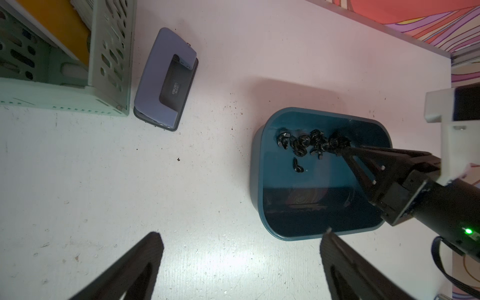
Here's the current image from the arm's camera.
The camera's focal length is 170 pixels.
1. For someone standing in front of the camera and facing it, is the grey hole punch near x=165, y=110 to their right or left?
right
2. To approach the grey hole punch near x=165, y=110 from its side facing away from the gripper, should you come in from the left or right, in the camera's view?
left
